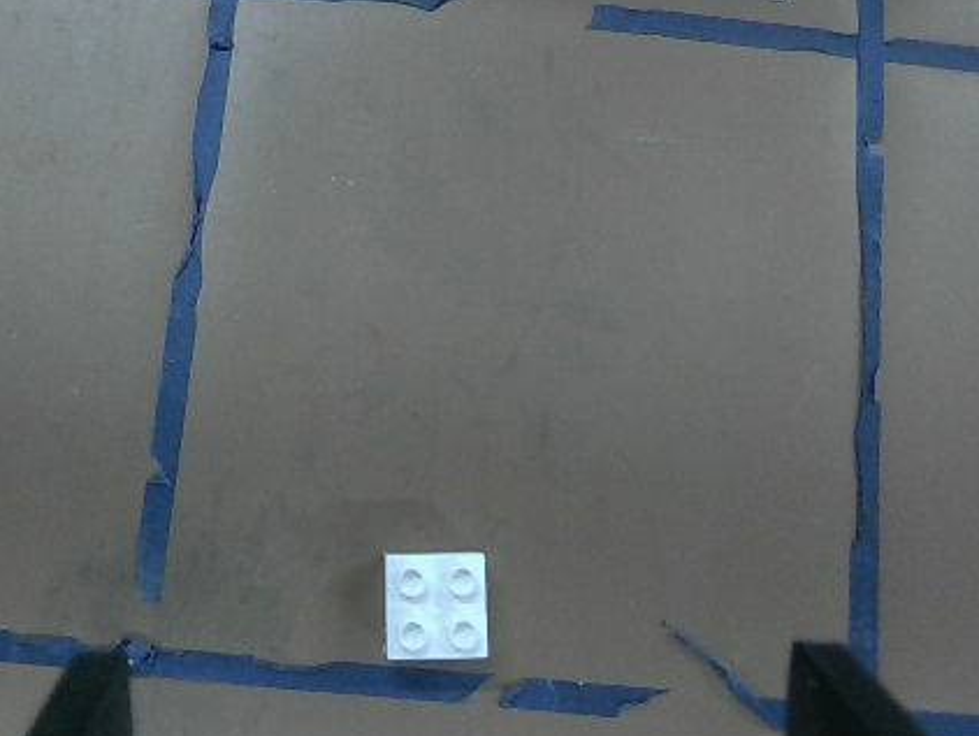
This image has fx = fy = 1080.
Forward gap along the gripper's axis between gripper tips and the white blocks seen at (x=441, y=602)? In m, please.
0.171

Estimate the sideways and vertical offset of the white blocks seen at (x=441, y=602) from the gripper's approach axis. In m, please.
0.009 right / 0.060 down

